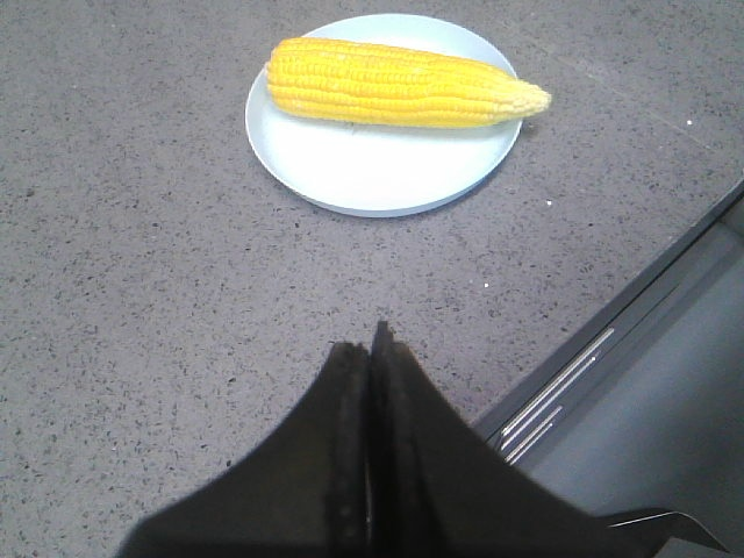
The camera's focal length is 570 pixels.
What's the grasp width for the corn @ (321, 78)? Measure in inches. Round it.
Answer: 2
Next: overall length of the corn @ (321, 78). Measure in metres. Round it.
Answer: 0.18
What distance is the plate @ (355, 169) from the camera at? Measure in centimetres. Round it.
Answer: 37
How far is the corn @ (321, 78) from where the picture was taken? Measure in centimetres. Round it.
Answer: 36
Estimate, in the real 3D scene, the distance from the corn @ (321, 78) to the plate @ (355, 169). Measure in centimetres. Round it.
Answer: 6
